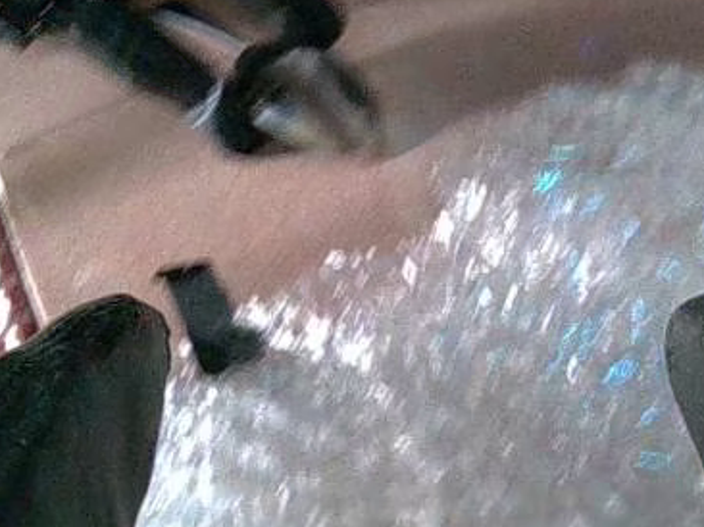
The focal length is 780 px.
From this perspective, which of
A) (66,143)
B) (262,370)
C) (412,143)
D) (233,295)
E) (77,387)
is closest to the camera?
(77,387)

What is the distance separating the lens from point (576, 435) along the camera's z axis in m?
0.115

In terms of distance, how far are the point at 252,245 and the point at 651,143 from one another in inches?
4.24

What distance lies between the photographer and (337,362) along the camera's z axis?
14.8 cm

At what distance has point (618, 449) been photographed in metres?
0.111

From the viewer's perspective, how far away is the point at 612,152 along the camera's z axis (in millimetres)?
153

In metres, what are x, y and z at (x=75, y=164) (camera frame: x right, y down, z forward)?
(-0.095, -0.034, 0.274)

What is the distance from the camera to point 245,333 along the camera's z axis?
6.83 inches

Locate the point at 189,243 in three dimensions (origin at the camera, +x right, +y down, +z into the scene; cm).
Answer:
(-4.6, -0.6, 22.3)

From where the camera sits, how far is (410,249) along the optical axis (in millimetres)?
184

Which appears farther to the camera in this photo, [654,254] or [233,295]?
[233,295]

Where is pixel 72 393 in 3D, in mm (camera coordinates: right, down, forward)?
(-26, 12, 73)

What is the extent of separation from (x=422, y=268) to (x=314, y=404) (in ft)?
0.133

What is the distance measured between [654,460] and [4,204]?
232 mm

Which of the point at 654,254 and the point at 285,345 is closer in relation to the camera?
the point at 654,254

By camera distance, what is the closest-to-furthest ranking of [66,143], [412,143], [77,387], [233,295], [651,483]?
1. [77,387]
2. [651,483]
3. [233,295]
4. [412,143]
5. [66,143]

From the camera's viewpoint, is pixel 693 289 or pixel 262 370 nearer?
pixel 693 289

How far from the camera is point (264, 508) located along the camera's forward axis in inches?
4.94

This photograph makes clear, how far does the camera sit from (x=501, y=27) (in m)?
0.284

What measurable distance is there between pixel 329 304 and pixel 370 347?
0.027 metres

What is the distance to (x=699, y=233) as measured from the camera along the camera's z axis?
5.18 inches
